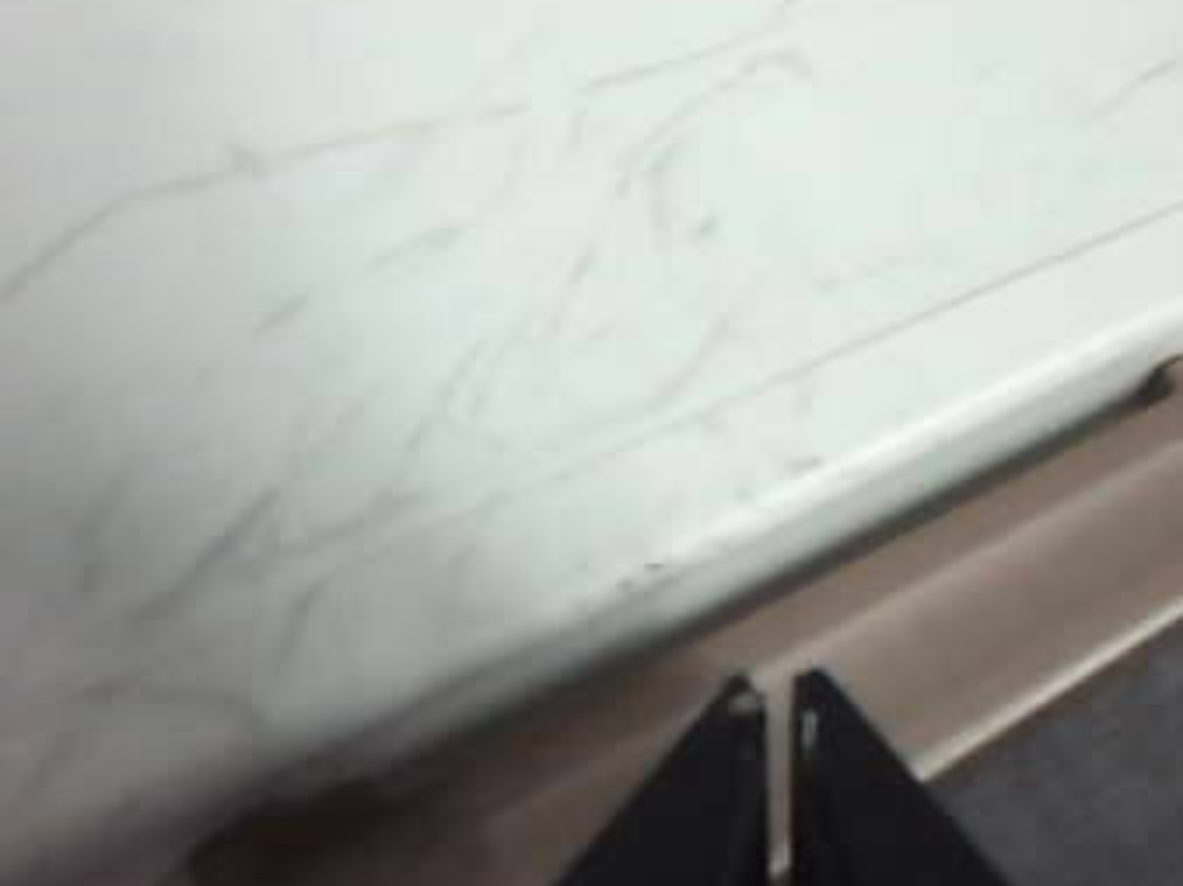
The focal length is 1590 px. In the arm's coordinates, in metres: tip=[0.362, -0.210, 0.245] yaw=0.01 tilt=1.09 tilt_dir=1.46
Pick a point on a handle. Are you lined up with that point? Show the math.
Handle: at (1037, 607)
Where the gripper would land if lowered vertically: (759, 711)
Gap right in the picture ≈ 0.033 m
Gap up in the picture ≈ 0.023 m
Picture right, in the arm's axes = (cos(yaw), sin(yaw)) = (cos(0.01), sin(0.01)) = (1.000, 0.010)
Picture up, in the arm's axes = (-sin(yaw), cos(yaw)) = (-0.010, 1.000)
Move = gap right × picture right + gap up × picture up = 0.033 × (1.000, 0.010) + 0.023 × (-0.010, 1.000) = (0.033, 0.023) m
Goal = tip + move = (0.362, -0.210) + (0.033, 0.023) = (0.395, -0.187) m
Length of the move = √(0.033² + 0.023²) = 0.040 m
Lined up (within 0.02 m)? 0.040 ≥ 0.02, so no
